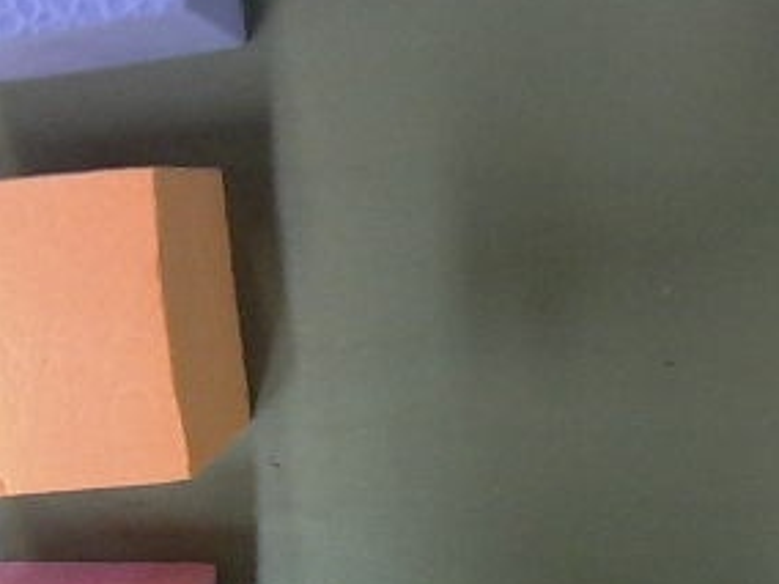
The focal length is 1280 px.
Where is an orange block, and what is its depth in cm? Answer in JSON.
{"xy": [48, 330], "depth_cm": 24.7}
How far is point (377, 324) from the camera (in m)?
0.303
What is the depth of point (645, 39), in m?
0.290
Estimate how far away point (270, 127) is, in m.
0.293
